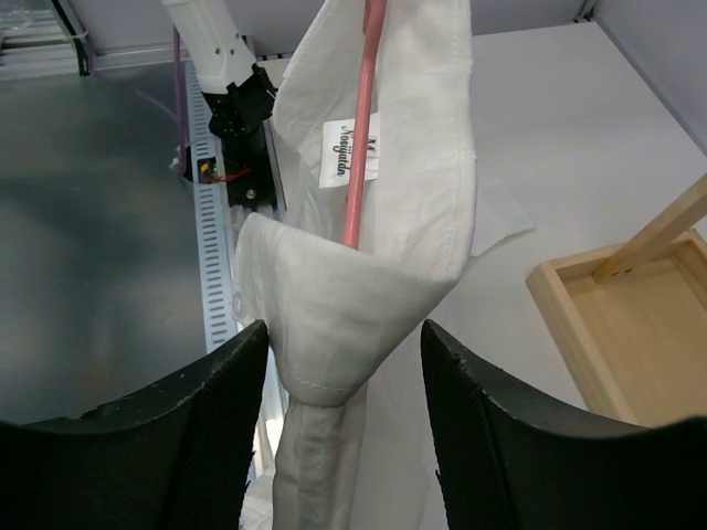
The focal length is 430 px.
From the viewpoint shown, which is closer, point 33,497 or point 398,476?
point 33,497

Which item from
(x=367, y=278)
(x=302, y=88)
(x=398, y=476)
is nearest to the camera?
(x=367, y=278)

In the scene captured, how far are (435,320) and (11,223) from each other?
607 mm

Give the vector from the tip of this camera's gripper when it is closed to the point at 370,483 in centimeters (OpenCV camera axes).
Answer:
(2.3, 21.3, 31.8)

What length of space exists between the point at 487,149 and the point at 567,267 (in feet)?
0.83

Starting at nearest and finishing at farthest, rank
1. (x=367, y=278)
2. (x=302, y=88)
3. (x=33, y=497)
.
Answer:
(x=33, y=497)
(x=367, y=278)
(x=302, y=88)

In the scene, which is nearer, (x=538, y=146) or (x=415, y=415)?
(x=415, y=415)

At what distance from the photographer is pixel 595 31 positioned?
2.890 ft

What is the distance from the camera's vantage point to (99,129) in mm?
698

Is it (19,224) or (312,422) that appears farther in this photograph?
(19,224)

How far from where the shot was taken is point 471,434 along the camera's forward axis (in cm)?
8.7

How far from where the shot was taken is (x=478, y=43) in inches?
33.13

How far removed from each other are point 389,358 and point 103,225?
1.449 feet

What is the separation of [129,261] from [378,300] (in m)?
0.56

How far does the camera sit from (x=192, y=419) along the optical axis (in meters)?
0.07

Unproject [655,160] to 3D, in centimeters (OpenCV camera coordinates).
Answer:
(50.3, -18.0, 71.2)

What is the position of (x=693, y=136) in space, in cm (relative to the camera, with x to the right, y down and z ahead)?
(60.3, -23.5, 75.9)

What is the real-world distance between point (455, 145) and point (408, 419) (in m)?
0.43

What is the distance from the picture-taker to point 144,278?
574 millimetres

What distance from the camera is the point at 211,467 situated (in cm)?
8.4

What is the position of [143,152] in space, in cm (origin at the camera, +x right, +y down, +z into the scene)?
(-33.2, -18.3, 67.8)

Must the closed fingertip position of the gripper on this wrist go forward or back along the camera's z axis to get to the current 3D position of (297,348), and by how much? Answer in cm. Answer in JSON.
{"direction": "back", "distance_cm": 2.6}

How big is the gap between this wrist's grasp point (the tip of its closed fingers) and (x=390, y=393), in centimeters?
38.9

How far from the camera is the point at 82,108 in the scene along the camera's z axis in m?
0.72

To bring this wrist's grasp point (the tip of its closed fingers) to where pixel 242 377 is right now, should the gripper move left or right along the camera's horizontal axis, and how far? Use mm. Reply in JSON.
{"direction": "left", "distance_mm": 25}

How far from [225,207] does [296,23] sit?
0.44 meters

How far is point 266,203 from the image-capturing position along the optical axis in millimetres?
636
